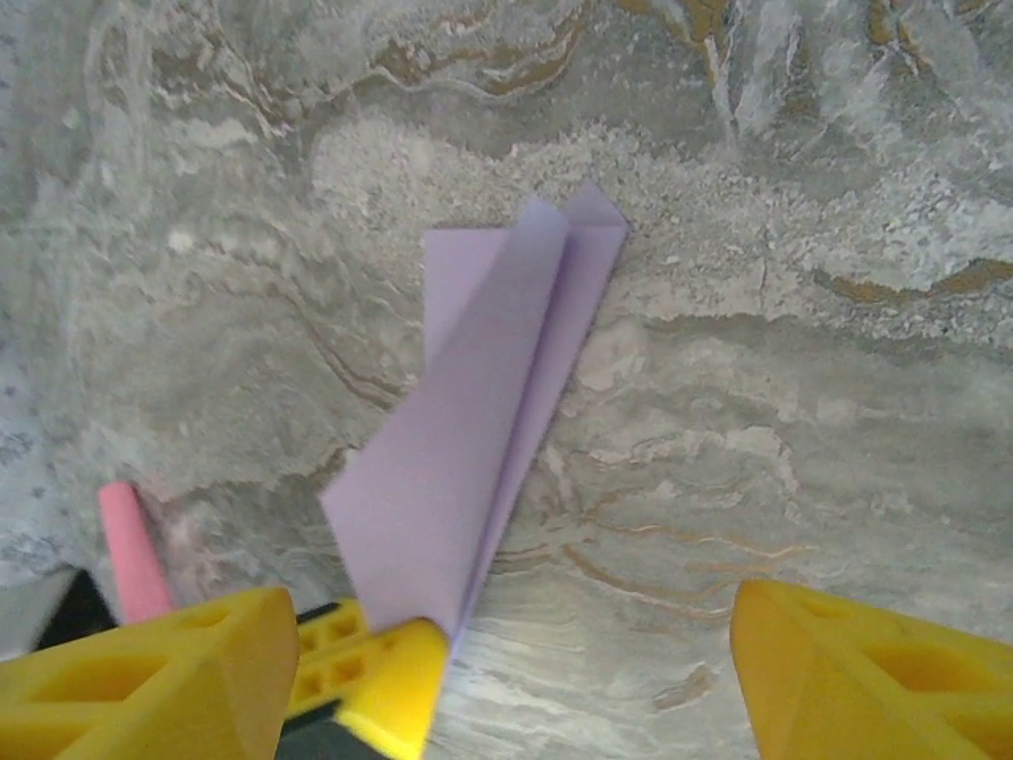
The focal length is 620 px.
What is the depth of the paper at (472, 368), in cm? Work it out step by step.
Actual size: about 14.3 cm
Endpoints: (370, 625), (539, 201)
Size in pixels = sqrt((539 - 370)^2 + (625 - 201)^2) = 456 px
Depth = focal length * actual size / size in pixels = 620 * 14.3 / 456 = 19.4 cm
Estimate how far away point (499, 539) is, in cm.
20.5
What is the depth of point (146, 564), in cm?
42.3
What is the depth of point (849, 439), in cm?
13.0
